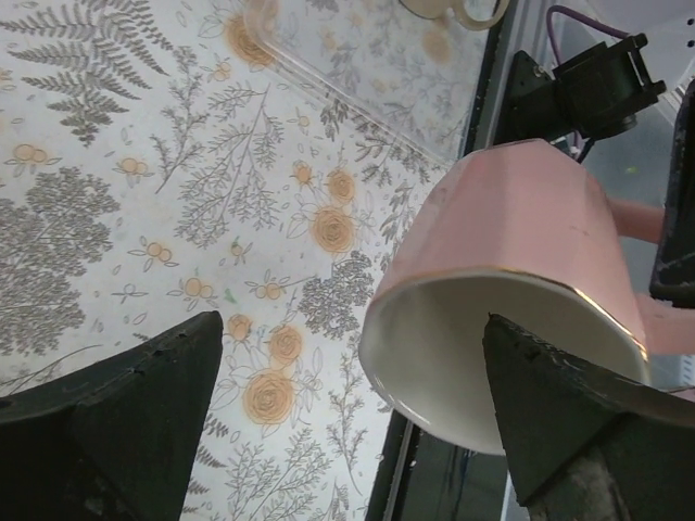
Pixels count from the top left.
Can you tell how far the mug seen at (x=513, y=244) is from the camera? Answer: approx. 4.8 in
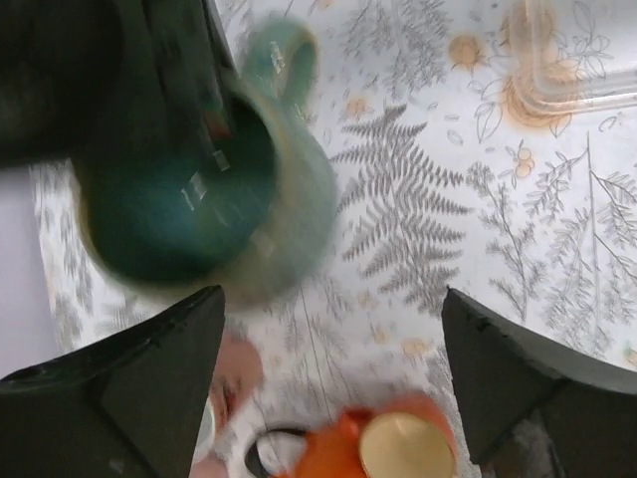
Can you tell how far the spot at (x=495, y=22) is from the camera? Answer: approx. 10.6 in
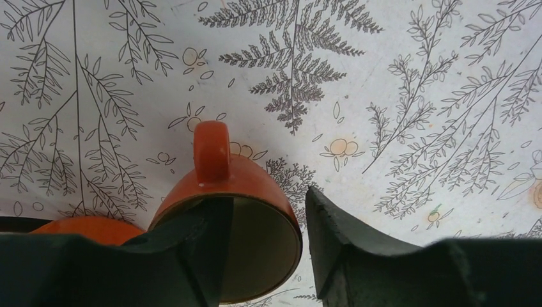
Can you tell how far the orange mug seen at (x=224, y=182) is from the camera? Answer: approx. 4.1 in
